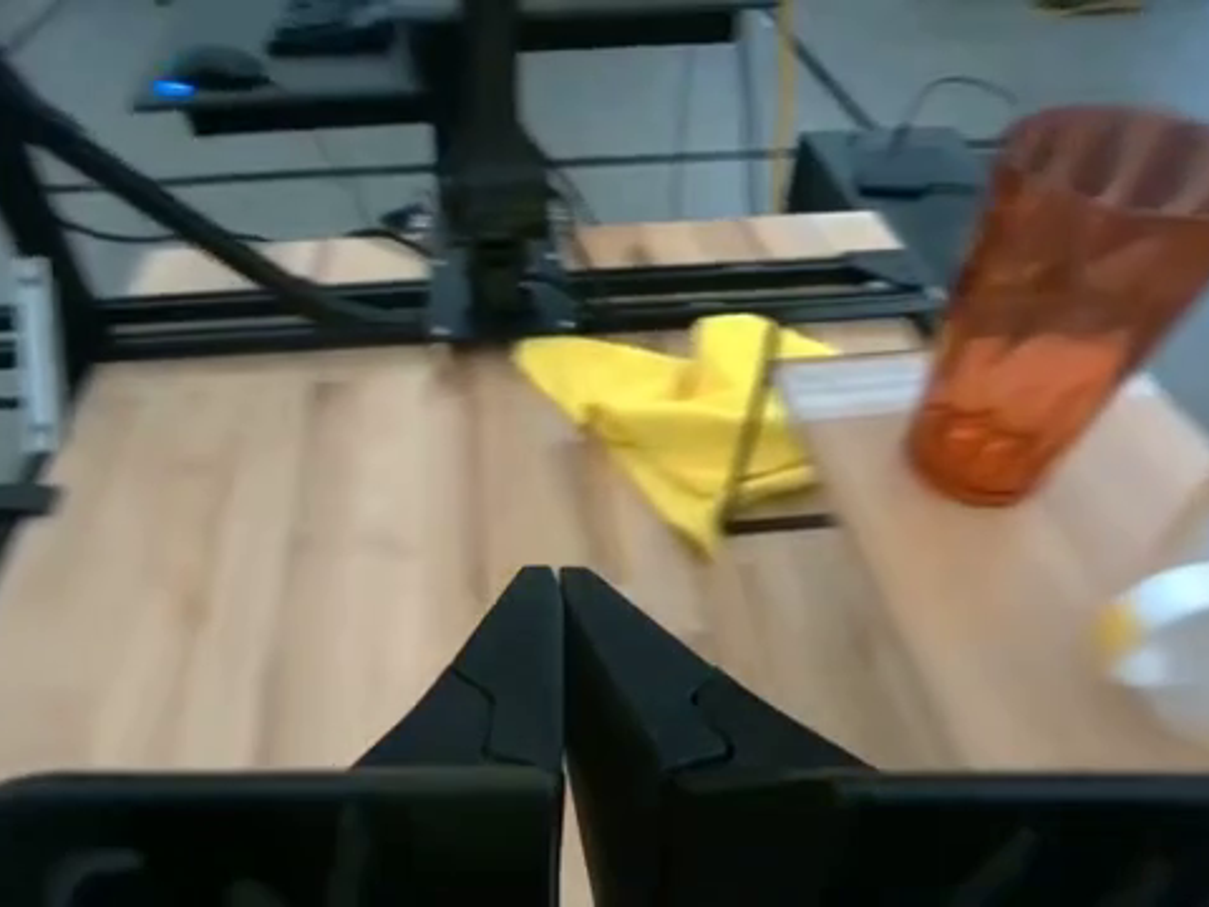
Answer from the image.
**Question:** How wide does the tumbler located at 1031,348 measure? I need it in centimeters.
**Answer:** 8.2 cm

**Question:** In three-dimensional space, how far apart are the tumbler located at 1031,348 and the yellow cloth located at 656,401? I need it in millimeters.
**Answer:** 290 mm

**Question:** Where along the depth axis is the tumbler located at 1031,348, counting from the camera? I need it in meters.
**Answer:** 0.321 m

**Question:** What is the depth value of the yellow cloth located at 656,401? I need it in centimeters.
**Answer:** 59.5 cm

